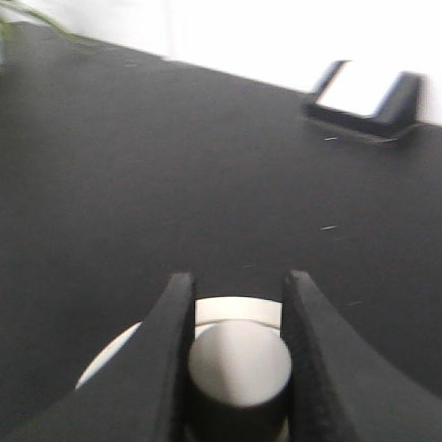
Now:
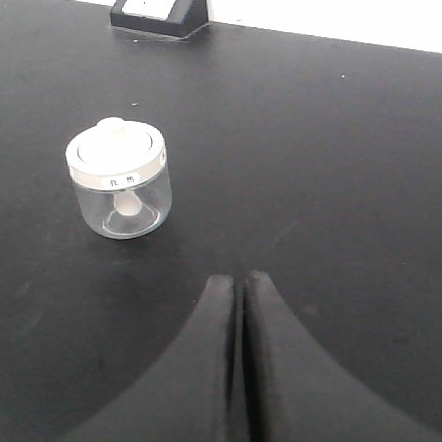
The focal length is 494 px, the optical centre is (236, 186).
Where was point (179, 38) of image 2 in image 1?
[382, 140]
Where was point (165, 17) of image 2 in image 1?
[370, 115]
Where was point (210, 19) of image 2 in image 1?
[420, 120]
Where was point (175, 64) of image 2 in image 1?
[381, 177]
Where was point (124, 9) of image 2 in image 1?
[323, 102]
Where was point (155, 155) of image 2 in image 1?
hidden
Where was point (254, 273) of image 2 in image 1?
out of view
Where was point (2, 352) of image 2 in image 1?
out of view
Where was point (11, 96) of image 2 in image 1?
[193, 194]
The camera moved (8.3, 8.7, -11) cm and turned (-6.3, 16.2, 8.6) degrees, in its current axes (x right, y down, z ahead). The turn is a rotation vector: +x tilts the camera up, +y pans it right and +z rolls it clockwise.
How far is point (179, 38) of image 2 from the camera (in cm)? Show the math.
In image 1: (382, 140)
Lens distortion: small
Without the rotation = (382, 140) rotated by (6.3, -16.2, -8.6) degrees = (228, 77)
Shift in x = 228 - 179 = 49 px
Pixels from centre = 228 - 236 = -8 px
Depth = (focal length · move right - pixels from centre · move ahead) / shift = (494 · 8.3 - (-8) · (-11)) / 49 = (4100.2 - 88) / 49 = 4012.2 / 49 = 81.9 cm
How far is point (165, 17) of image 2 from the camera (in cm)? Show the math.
In image 1: (370, 115)
Lens distortion: small
Without the rotation = (370, 115) rotated by (6.3, -16.2, -8.6) degrees = (213, 53)
Shift in x = 213 - 165 = 48 px
Pixels from centre = 213 - 236 = -23 px
Depth = (focal length · move right - pixels from centre · move ahead) / shift = (494 · 8.3 - (-23) · (-11)) / 48 = (4100.2 - 253) / 48 = 3847.2 / 48 = 80.1 cm
